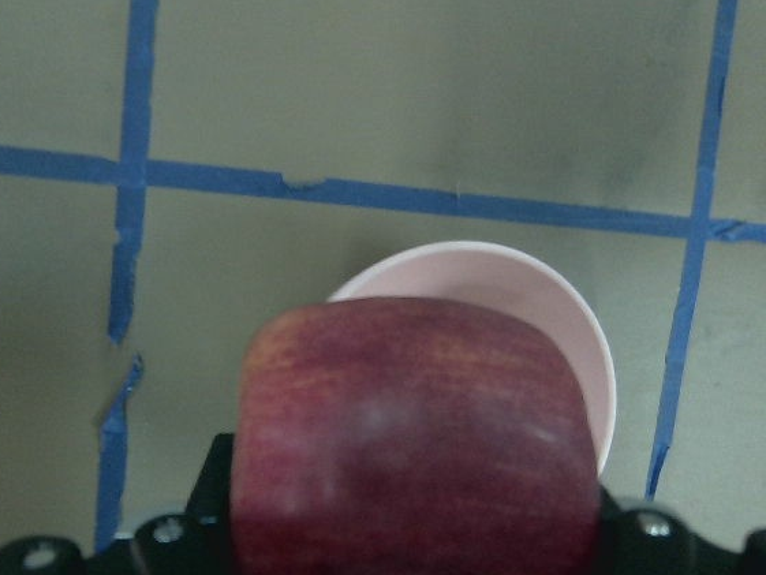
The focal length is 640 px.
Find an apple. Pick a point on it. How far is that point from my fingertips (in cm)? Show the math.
Where the fingertips would meet: pixel (386, 468), depth ≈ 15.9 cm
Apple: pixel (415, 496), depth ≈ 10.8 cm
Ahead = object depth − fingertip depth = 10.8 − 15.9 = -5.1 cm
Right of the fingertips ≈ 0.1 cm
Down from the fingertips ≈ -0.8 cm
Straight-line distance = √(ahead² + right² + down²) = √((-5.1)² + 0.1² + (-0.8)²) = 5.2 cm
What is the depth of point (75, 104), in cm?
22.2
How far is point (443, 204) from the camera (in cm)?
25.7
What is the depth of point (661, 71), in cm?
27.2
